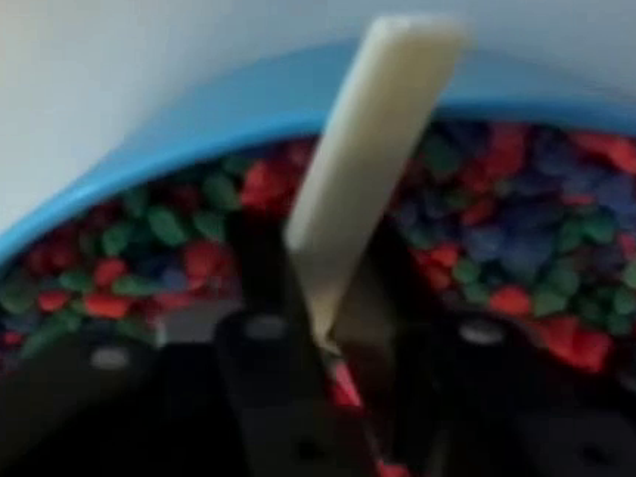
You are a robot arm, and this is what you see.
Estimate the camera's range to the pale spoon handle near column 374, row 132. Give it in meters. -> around 0.138 m
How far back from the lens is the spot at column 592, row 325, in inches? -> around 8.0 in
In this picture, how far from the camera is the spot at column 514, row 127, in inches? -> around 7.2 in
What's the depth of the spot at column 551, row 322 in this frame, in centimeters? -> around 20.1 cm
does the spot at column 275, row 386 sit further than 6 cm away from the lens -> yes
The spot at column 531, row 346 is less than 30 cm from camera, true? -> yes
